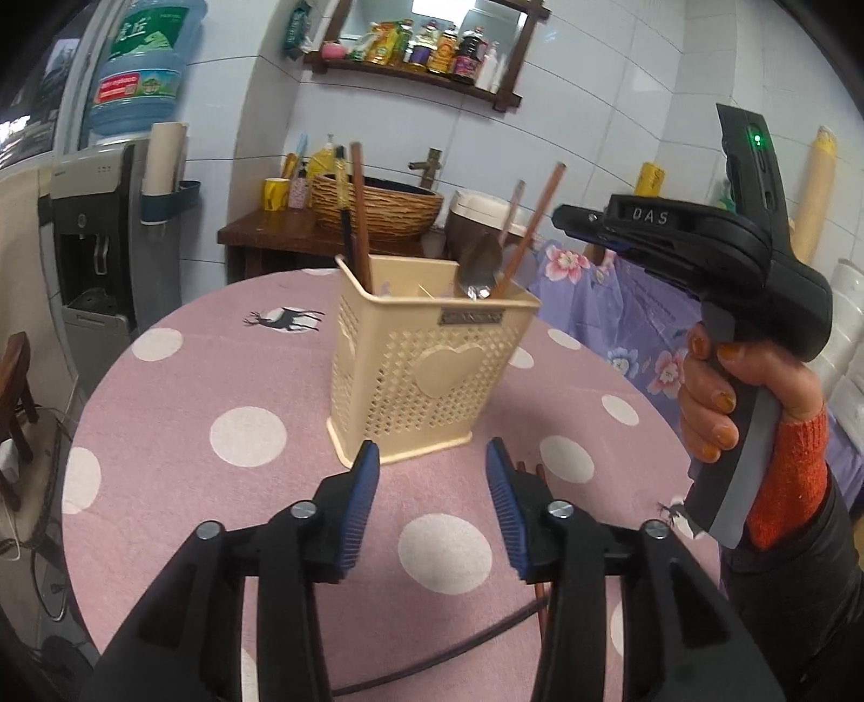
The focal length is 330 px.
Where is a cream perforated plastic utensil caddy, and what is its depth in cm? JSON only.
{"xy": [421, 357], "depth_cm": 21.1}
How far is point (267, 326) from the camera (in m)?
0.386
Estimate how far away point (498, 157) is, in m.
1.044
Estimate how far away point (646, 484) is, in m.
0.322
